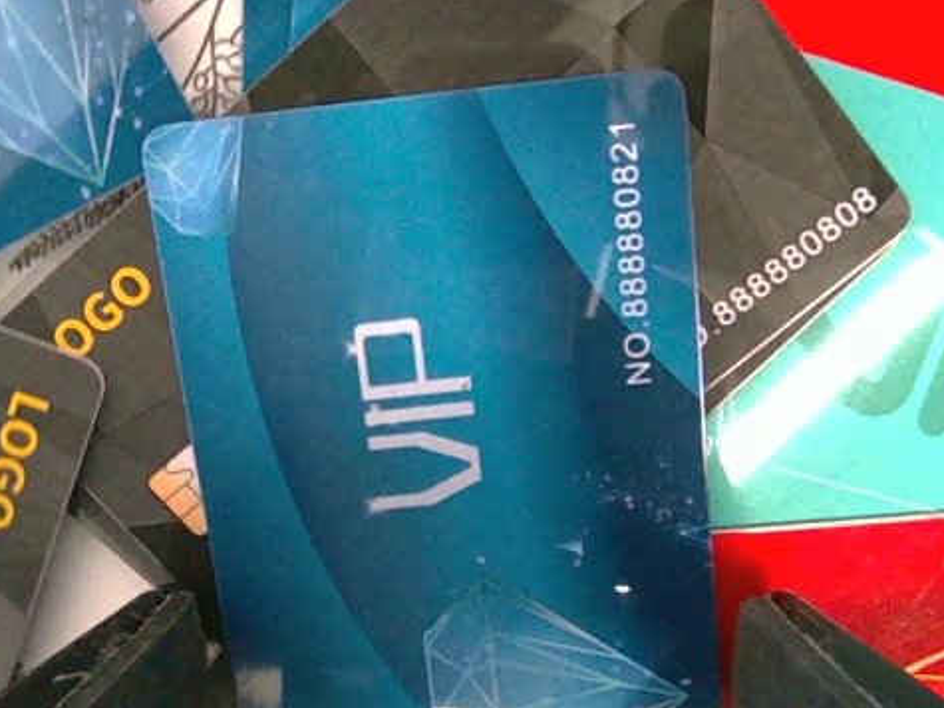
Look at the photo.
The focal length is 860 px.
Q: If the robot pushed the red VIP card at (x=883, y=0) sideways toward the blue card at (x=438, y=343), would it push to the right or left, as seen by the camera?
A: left
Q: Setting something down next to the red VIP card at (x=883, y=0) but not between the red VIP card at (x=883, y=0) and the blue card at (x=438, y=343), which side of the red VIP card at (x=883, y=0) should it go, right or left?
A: right
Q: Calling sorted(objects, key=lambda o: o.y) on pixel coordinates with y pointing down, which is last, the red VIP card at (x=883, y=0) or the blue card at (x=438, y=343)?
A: the blue card
